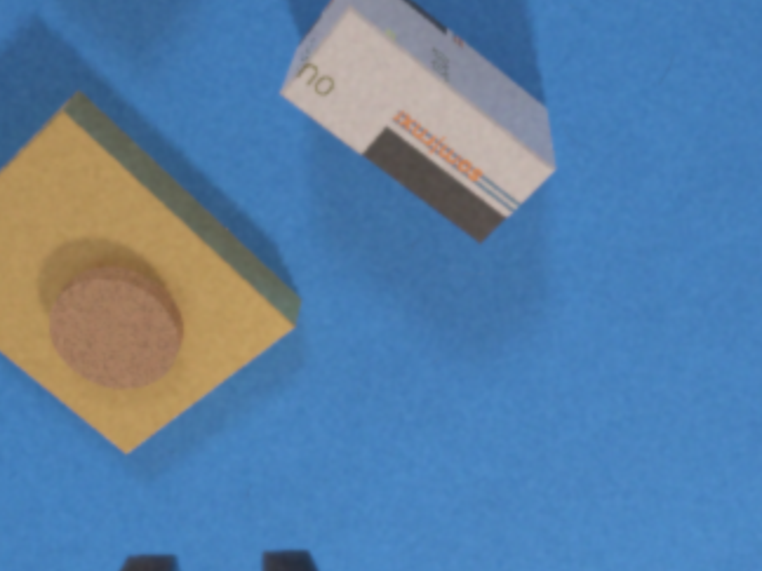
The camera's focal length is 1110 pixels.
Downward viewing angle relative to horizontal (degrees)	59°
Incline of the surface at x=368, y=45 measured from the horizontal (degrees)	1°
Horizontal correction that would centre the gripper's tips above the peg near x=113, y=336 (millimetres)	118mm
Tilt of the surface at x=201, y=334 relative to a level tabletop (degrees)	0°
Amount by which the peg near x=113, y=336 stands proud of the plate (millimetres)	7mm
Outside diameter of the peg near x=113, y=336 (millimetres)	39mm
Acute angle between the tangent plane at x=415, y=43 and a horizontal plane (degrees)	89°
